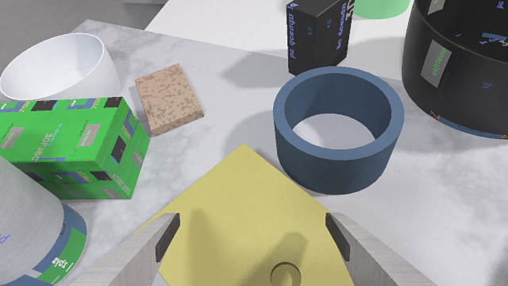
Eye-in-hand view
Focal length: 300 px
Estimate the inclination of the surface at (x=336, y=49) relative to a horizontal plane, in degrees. 90 deg
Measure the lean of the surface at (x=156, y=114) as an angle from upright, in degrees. 90 deg
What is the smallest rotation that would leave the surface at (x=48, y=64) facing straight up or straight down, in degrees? 84 deg
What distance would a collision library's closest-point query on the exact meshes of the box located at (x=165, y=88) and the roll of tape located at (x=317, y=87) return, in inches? 3.1 inches
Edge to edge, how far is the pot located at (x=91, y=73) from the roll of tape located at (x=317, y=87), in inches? 7.1 inches
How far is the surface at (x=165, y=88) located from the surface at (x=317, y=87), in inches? 6.2 inches
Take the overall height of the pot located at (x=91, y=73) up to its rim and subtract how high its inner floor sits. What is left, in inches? 1.7 inches
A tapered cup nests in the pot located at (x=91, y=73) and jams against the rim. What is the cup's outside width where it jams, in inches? 3.9 inches
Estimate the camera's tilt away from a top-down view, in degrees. 38 deg
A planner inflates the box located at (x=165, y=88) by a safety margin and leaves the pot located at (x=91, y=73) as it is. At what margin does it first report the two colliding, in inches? 0.7 inches
